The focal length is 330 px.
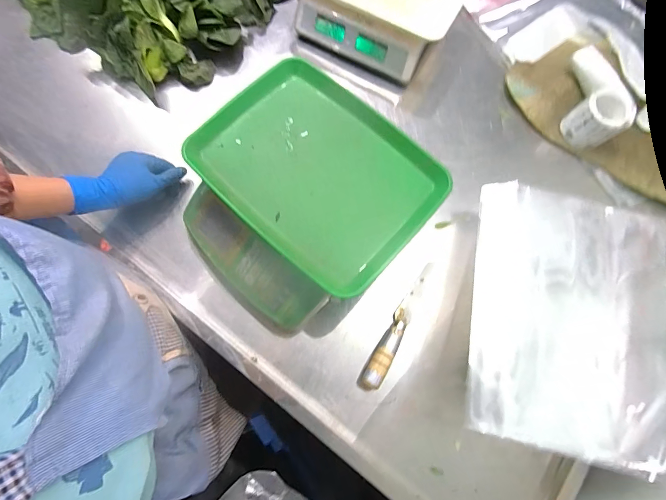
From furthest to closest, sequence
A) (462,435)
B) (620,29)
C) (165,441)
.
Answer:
(620,29) → (462,435) → (165,441)

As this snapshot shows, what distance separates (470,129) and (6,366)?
2.067 feet

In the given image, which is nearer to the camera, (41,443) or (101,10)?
(41,443)

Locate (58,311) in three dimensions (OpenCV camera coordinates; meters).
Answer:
(-0.186, 0.042, 0.223)

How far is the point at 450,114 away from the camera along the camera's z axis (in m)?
0.58

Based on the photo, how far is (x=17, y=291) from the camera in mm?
212

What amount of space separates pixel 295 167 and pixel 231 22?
34.0 cm

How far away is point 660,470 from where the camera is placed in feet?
1.08

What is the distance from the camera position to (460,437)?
442 millimetres

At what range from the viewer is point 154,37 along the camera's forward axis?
0.53 m

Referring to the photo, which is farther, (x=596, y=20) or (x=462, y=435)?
(x=596, y=20)

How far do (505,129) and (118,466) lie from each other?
665mm

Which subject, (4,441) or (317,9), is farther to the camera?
(317,9)

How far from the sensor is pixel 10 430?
0.584 feet

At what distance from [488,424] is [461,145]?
1.386 ft

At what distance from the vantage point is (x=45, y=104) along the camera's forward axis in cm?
54.4

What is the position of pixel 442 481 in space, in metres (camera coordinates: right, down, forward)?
(0.139, 0.296, 0.421)

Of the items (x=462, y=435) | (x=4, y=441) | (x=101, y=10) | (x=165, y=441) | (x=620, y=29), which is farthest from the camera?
(x=620, y=29)

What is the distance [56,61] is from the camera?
56.9 cm

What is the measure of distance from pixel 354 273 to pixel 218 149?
0.24 meters

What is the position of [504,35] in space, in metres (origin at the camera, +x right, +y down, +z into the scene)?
(0.322, -0.402, 0.617)

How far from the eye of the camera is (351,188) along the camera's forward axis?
424 mm

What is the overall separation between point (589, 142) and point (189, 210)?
632 millimetres
